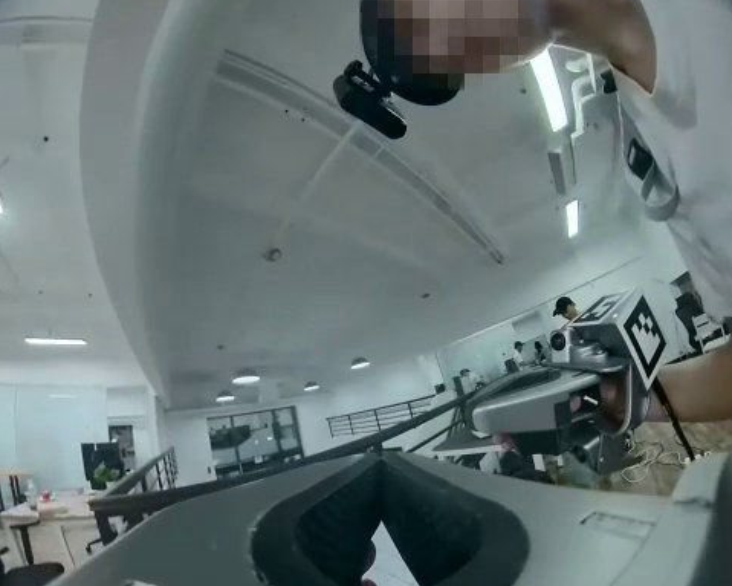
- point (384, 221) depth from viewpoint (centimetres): 315
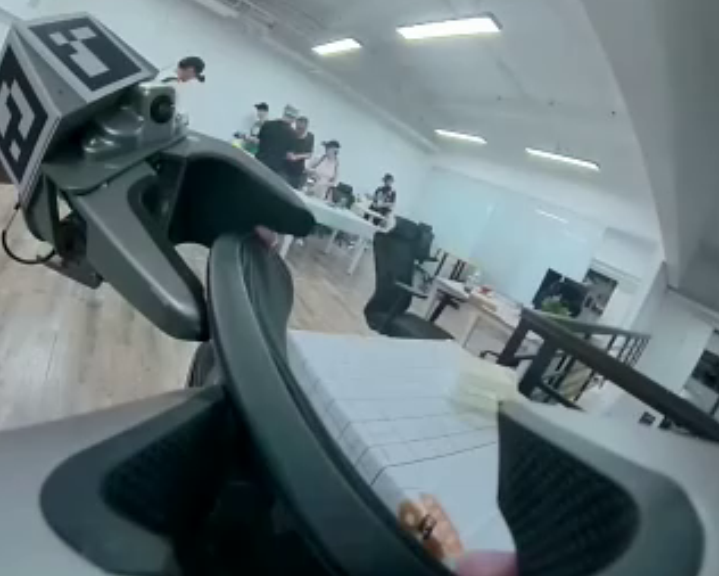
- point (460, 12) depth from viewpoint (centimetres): 312
